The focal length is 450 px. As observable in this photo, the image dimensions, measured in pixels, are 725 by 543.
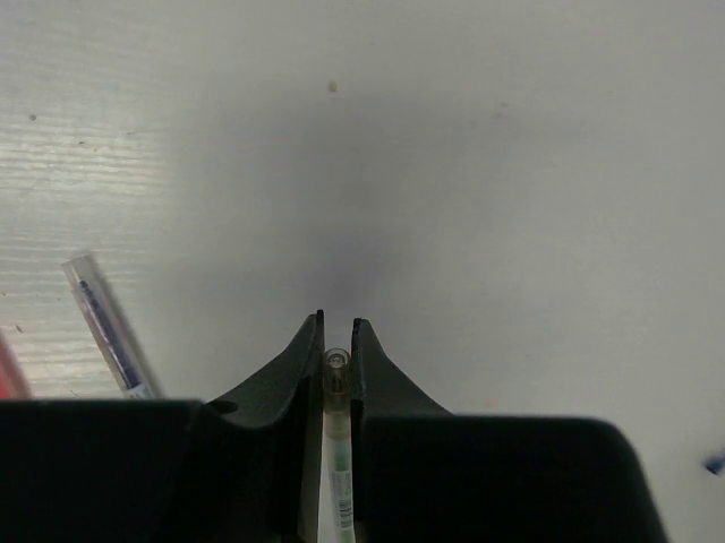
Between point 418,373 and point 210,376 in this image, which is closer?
point 210,376

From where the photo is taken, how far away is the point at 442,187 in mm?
211

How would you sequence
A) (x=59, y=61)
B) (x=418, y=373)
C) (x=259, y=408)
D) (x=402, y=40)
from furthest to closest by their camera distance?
(x=418, y=373) → (x=402, y=40) → (x=59, y=61) → (x=259, y=408)

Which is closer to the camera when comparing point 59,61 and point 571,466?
point 571,466

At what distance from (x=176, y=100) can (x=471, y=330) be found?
174mm

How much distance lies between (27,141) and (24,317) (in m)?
0.064

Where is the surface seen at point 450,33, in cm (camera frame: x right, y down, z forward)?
(4.0, -10.8, 19.7)

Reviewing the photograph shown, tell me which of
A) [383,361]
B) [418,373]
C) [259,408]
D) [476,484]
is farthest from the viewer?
[418,373]

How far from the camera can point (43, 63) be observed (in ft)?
0.496

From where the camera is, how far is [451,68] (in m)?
0.201

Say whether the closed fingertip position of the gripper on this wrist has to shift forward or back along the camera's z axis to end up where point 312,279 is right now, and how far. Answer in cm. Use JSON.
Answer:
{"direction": "forward", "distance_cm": 5.0}

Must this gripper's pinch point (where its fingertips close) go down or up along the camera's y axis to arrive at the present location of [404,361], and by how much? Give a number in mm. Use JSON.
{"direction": "down", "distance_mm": 26}

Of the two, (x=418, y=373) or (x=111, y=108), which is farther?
(x=418, y=373)

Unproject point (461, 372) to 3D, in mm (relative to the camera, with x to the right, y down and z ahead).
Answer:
(54, 53, 237)

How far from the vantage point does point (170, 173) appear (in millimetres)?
171

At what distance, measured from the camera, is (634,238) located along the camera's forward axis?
0.851 ft

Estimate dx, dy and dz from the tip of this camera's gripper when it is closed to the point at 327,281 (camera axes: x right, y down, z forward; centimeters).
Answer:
(-0.9, -1.5, 5.2)

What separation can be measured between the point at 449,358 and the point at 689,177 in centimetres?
18.5

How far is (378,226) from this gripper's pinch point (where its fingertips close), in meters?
0.069

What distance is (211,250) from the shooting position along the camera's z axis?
0.597ft

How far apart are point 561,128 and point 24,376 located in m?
0.265

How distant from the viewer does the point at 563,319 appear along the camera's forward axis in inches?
9.98

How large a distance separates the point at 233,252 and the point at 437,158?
102mm

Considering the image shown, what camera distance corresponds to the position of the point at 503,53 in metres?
0.208

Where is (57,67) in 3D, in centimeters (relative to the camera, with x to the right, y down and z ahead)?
(-10.6, -7.2, 15.3)

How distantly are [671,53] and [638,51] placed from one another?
2.4 cm

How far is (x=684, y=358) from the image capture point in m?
0.297
